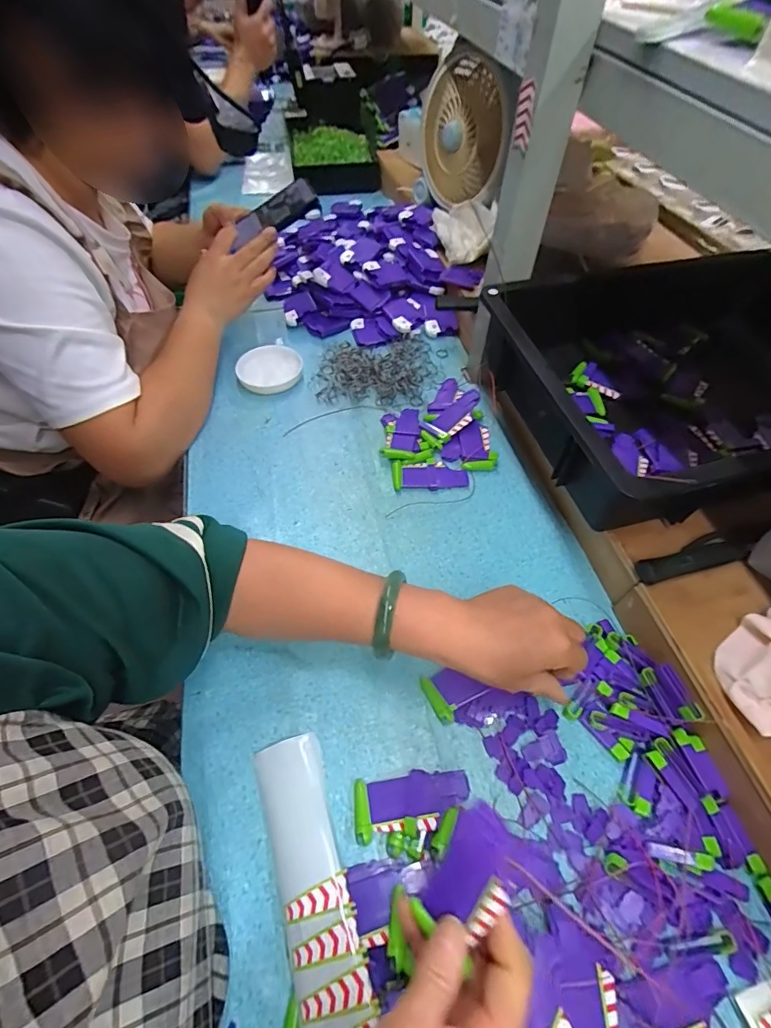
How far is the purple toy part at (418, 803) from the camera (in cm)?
35.8
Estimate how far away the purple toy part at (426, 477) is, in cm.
55.4
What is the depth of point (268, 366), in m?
0.646
